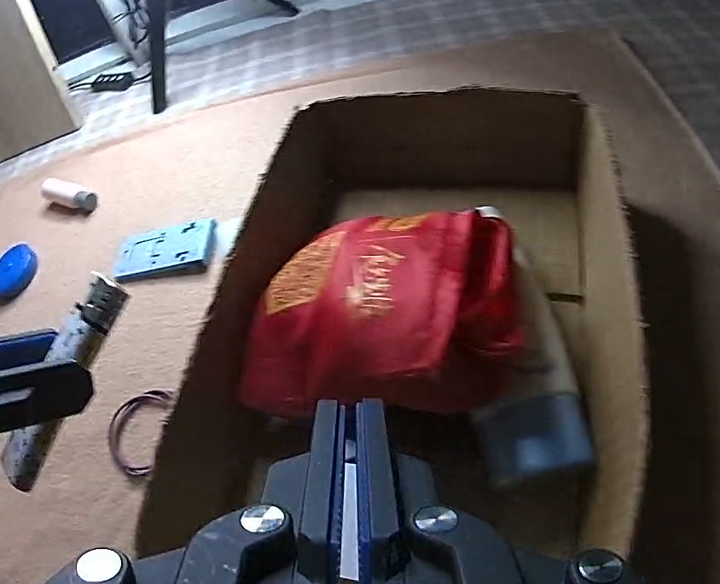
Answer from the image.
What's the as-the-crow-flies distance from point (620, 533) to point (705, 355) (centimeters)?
My estimate is 12.4 cm.
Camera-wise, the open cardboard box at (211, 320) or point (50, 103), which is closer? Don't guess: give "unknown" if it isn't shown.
That would be the open cardboard box at (211, 320).
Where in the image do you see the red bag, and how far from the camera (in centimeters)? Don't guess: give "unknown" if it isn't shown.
(381, 320), 19.3 cm
